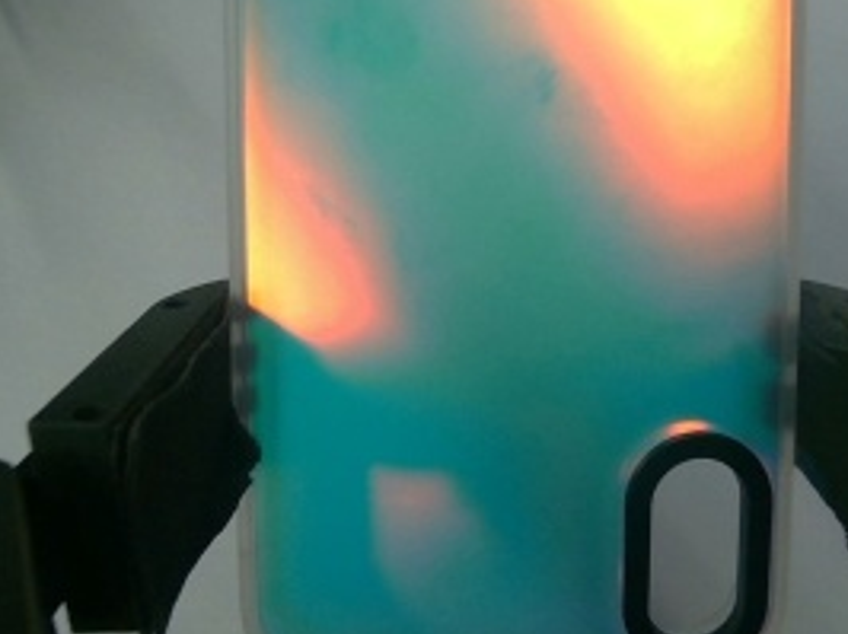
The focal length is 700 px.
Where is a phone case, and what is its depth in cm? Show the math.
Pixel: (514, 281)
Endpoints: (237, 273), (789, 273)
Span in the image = 789 - 237 = 552 px
Real span ≈ 6.9 cm
Distance from the camera = focal length × real span / span in the image = 700 × 6.9 / 552 = 8.8 cm
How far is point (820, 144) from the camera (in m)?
0.170
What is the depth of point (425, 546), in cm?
8.8
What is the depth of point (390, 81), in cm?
8.6
